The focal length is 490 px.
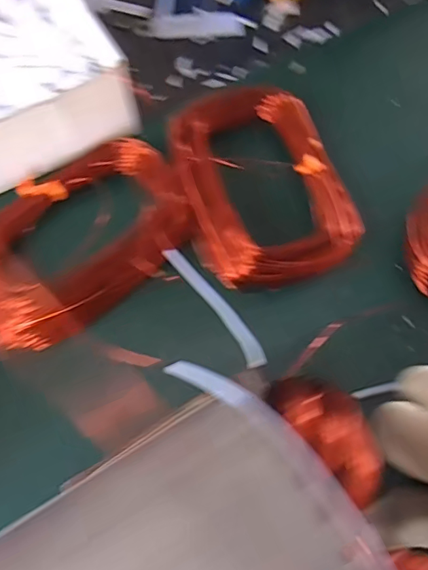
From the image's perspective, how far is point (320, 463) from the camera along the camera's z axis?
0.504ft

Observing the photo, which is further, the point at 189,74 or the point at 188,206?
the point at 189,74

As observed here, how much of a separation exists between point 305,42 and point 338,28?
4.0cm

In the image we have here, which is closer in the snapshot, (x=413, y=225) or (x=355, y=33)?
(x=413, y=225)

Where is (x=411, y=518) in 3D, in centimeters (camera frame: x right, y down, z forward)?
(7.7, 9.1, 19.9)

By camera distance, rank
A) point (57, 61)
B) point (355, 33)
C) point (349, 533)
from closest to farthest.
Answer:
point (349, 533) → point (57, 61) → point (355, 33)

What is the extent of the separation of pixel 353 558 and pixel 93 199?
31.9 cm

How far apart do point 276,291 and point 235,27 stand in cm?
29.5

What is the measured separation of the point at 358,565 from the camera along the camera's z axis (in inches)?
5.34

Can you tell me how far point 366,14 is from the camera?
0.490 m

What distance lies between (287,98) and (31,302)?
266mm

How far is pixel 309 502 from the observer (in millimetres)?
145

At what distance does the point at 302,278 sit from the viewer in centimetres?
36.8

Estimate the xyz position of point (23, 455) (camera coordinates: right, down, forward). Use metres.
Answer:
(-0.132, 0.118, 0.353)

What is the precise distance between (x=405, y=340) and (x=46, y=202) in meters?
0.295

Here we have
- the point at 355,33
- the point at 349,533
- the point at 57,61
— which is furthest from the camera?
the point at 355,33

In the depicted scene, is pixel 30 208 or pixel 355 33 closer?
pixel 30 208

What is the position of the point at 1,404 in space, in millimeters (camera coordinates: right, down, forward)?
(-150, 84, 357)

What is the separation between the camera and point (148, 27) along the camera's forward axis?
479 mm

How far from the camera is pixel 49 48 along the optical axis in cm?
42.8

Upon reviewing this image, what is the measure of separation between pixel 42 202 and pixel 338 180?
0.787 ft

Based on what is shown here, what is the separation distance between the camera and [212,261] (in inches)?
14.23

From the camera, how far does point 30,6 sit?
430 mm
